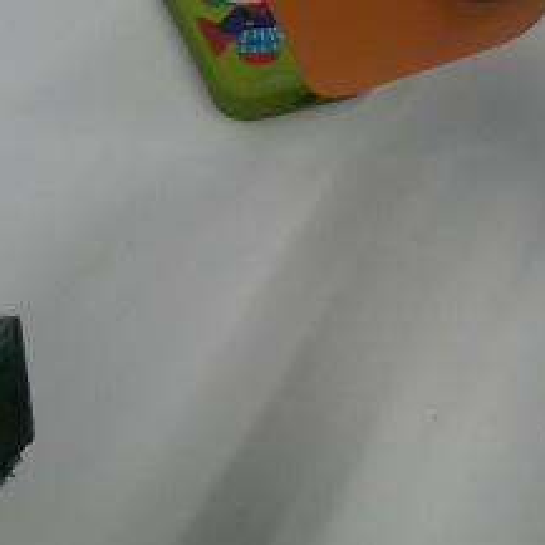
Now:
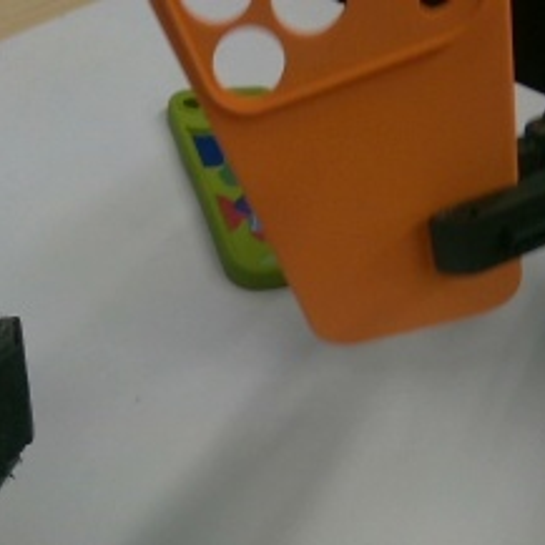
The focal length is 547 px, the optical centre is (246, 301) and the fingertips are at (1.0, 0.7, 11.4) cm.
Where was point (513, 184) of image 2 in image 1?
out of view
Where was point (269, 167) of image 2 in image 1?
out of view
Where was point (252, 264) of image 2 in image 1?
[245, 90]
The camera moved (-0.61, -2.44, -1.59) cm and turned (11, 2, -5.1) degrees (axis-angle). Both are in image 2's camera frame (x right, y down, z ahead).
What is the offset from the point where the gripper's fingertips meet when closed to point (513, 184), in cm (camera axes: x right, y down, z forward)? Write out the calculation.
Match in image 1: out of view, so can't triangulate
Depth ~ 15.4 cm
Right of the camera = (x - centre x) * depth / focal length = (513 - 246) * 15.4 / 547 = 7.5 cm
Down from the camera = (y - centre y) * depth / focal length = (184 - 301) * 15.4 / 547 = -3.3 cm
Offset = (right, down, depth) - fingertips = (7.5, -3.3, 15.4) - (1.0, 0.7, 11.4) = (6.5, -4.0, 4.0) cm
Would the fingertips close on that exact spot? no
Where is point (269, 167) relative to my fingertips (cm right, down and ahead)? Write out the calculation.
Match in image 1: out of view, so can't triangulate
Depth ~ 14.0 cm
Right of the camera = (x - centre x) * depth / focal length = (269 - 246) * 14.0 / 547 = 0.6 cm
Down from the camera = (y - centre y) * depth / focal length = (167 - 301) * 14.0 / 547 = -3.4 cm
Offset = (right, down, depth) - fingertips = (0.6, -3.4, 14.0) - (1.0, 0.7, 11.4) = (-0.4, -4.1, 2.6) cm
Would the fingertips close on that exact spot? no
